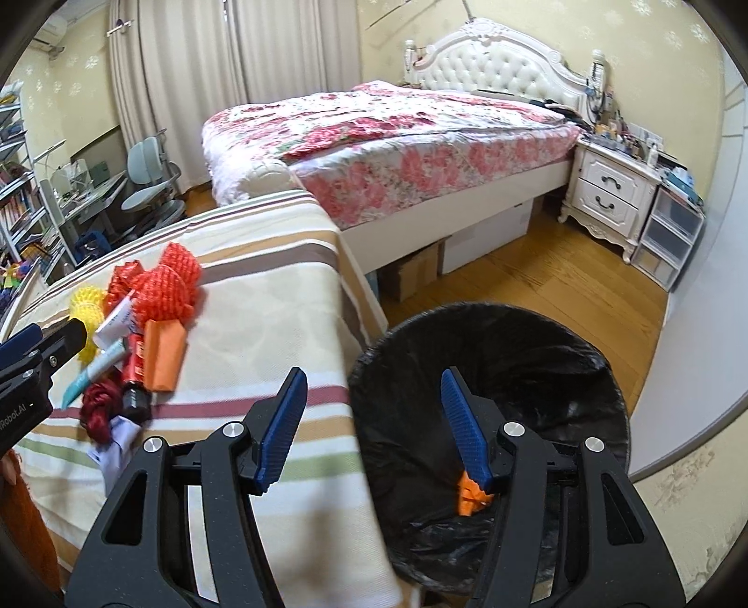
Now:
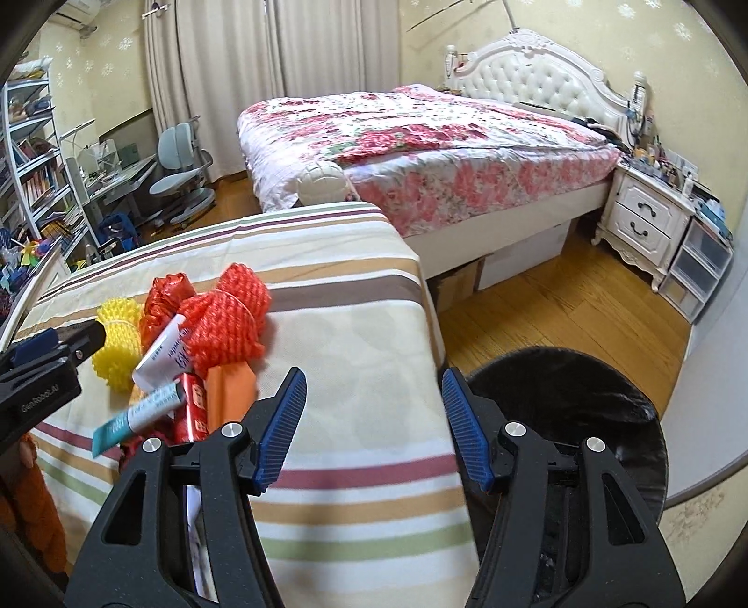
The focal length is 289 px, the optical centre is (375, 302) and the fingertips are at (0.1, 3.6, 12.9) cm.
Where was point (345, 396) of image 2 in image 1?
[253, 340]
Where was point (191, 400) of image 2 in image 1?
[135, 352]
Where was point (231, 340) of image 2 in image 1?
[164, 300]
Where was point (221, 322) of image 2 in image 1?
[157, 286]
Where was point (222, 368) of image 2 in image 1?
[157, 323]
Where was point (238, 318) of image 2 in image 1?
[171, 283]
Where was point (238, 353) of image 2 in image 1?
[170, 311]
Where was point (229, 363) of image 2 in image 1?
[164, 320]
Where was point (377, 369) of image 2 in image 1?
[281, 316]
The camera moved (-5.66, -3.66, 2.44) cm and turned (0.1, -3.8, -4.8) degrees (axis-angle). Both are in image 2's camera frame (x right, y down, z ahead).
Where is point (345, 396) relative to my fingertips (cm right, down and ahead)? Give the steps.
In image 1: (253, 340)
Lens distortion: too large to triangulate
Estimated depth ≈ 16.6 cm
Right of the camera ≈ -1.8 cm
Down from the camera ≈ 5.7 cm
From the fingertips = (right, down, depth) - fingertips = (-1.8, 5.7, 16.6) - (0.1, 3.6, 12.9) = (-1.9, 2.1, 3.7) cm
Is that point where the fingertips would close? no
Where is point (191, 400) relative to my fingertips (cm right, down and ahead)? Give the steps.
In image 1: (135, 352)
Lens distortion: too large to triangulate
Estimated depth ≈ 14.1 cm
Right of the camera ≈ -11.0 cm
Down from the camera ≈ 5.9 cm
From the fingertips = (right, down, depth) - fingertips = (-11.0, 5.9, 14.1) - (0.1, 3.6, 12.9) = (-11.1, 2.3, 1.2) cm
Is that point where the fingertips would close? no
